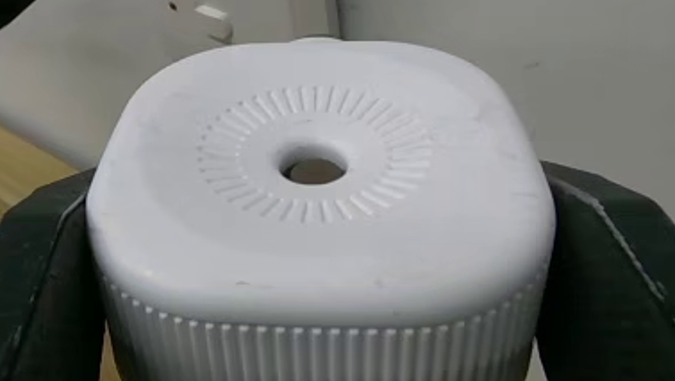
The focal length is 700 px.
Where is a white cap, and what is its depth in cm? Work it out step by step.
Pixel: (324, 340)
Endpoints: (104, 280), (541, 280)
Size in the image = 541 - 104 = 437 px
True size ≈ 4.7 cm
Depth = focal length × true size / size in the image = 700 × 4.7 / 437 = 7.5 cm
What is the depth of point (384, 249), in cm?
7.2
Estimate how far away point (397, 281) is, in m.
0.068
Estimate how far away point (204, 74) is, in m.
0.105
